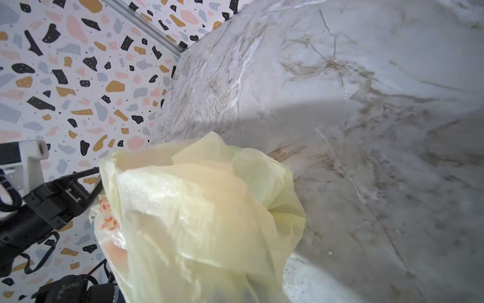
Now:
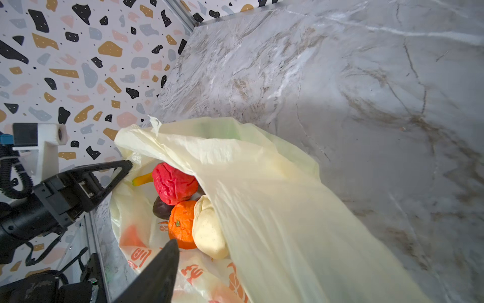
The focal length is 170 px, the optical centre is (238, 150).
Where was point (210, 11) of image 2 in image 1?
[190, 37]
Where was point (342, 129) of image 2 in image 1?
[282, 91]
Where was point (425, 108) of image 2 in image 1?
[336, 52]
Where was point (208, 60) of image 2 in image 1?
[191, 75]
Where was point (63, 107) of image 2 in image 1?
[84, 140]
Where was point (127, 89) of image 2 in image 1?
[132, 116]
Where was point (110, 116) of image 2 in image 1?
[122, 141]
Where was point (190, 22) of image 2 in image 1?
[177, 50]
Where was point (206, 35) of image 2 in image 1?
[189, 56]
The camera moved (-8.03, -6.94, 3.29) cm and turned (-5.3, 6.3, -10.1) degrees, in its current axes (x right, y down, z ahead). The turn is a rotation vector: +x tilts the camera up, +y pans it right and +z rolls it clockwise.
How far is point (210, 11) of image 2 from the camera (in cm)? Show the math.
In image 1: (190, 37)
Lens distortion: small, but non-square pixels can throw off triangulation
Depth by eye: about 54.9 cm
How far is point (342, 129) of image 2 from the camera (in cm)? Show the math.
In image 1: (282, 91)
Lens distortion: small
Corrected for the turn = (282, 91) rotated by (5.3, -6.3, 10.1) degrees = (275, 82)
Shift in x = 275 - 342 = -67 px
Pixels from centre = 275 - 238 = 37 px
Depth = (focal length * move right - pixels from centre * move ahead) / shift = (170 * (-8.03) - 37 * 3.29) / (-67) = (-1365.1 - 121.73) / (-67) = -1486.83 / (-67) = 22.2 cm
